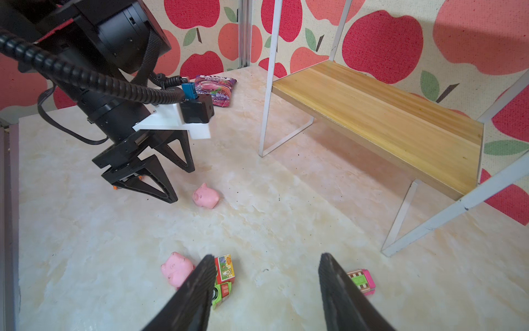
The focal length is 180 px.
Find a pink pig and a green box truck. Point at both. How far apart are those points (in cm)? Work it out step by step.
Pink pig: pixel (206, 196), depth ~ 32.2 cm
Green box truck: pixel (224, 272), depth ~ 23.9 cm
Offset across the image ~ 9.2 cm
Depth offset = 32.2 - 23.9 = 8.3 cm
Total distance = sqrt(offset across the image**2 + depth offset**2) = sqrt(9.2**2 + 8.3**2) = 12.4 cm
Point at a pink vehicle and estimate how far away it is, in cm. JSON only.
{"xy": [361, 280], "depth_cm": 24.3}
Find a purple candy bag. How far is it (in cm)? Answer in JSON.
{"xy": [214, 89], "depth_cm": 54.7}
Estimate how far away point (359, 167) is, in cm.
43.6
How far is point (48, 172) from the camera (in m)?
0.340
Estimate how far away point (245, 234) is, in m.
0.303
